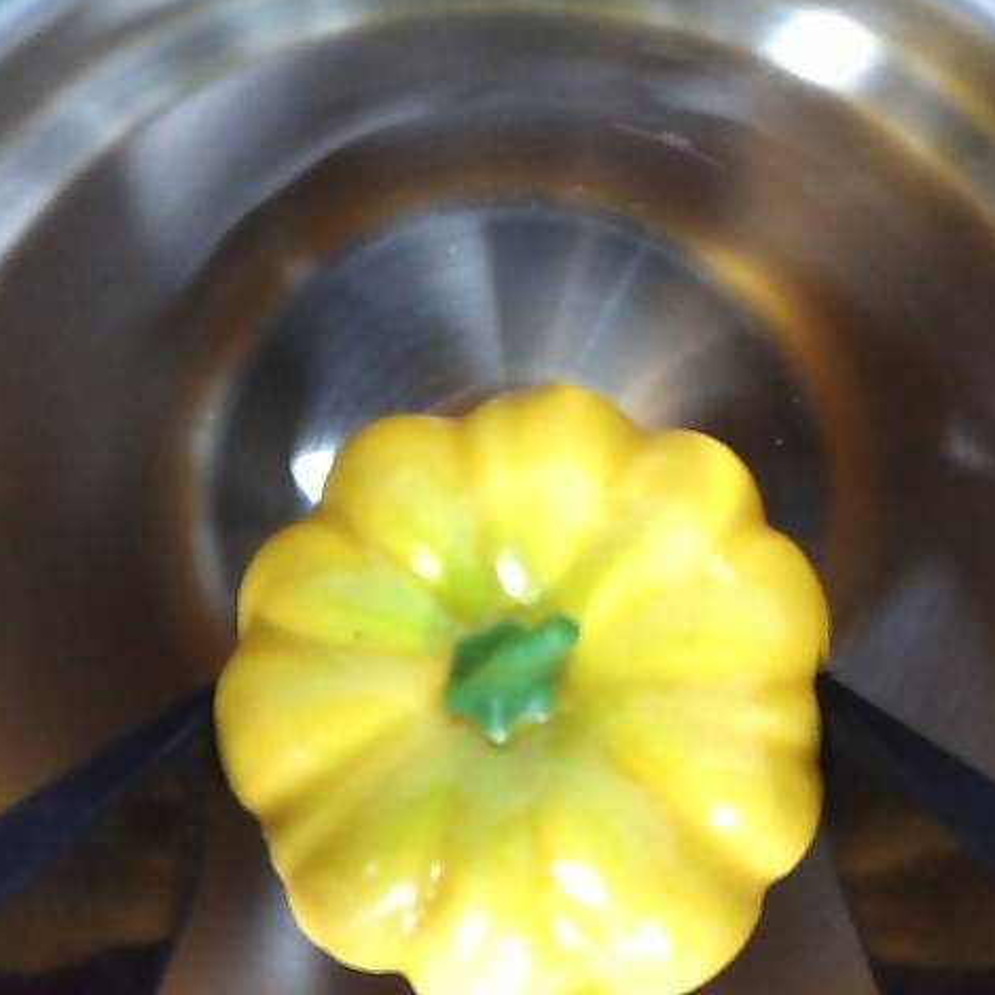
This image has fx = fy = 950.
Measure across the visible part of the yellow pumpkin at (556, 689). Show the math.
Physical size ≈ 6.9 cm
Opposite edges: (216, 689), (811, 689)
Size in pixels = 811 - 216 = 595 px
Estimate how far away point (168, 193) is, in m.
0.137
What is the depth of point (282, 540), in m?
0.116
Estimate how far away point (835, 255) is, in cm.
16.3
